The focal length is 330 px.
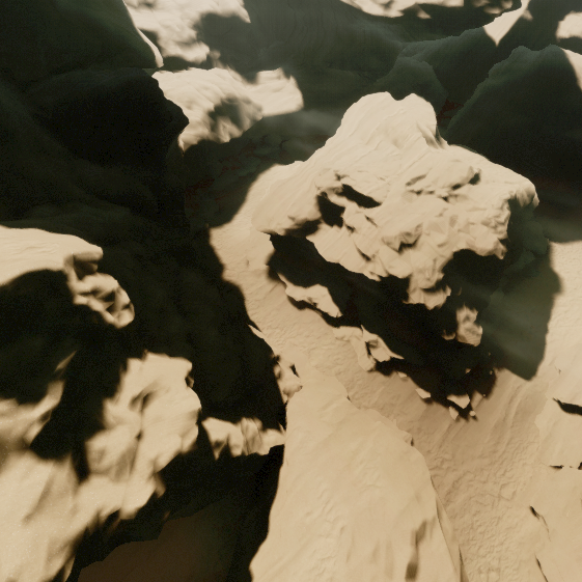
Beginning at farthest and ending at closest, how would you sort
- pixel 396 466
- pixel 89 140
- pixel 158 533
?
pixel 89 140
pixel 396 466
pixel 158 533

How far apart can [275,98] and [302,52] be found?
767 centimetres

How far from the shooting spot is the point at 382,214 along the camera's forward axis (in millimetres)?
18263

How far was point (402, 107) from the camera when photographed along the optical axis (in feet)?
73.3

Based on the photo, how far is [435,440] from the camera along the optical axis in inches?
629

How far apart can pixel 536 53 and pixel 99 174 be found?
43.5m

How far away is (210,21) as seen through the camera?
112 feet

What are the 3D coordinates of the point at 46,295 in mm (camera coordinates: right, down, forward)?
(-5568, 84, 7769)

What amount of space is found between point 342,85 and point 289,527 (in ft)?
136

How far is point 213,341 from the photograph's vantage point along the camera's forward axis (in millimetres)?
12129

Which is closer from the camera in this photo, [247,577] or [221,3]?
[247,577]

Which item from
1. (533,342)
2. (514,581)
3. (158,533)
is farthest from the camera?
(533,342)

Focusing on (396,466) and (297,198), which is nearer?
(396,466)

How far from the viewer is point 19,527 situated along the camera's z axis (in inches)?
241

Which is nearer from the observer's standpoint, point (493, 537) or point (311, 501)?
point (311, 501)

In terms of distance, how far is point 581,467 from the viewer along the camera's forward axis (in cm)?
1501

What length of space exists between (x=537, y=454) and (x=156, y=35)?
41.9 meters

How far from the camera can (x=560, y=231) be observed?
1009 inches

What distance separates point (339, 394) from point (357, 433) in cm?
237

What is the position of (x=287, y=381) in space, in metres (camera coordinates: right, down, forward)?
(-0.11, 3.96, 14.72)

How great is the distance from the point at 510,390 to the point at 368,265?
1001 cm

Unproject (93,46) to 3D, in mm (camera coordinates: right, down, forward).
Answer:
(-10890, -13585, 18488)

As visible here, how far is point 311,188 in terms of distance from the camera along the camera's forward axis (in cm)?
2083
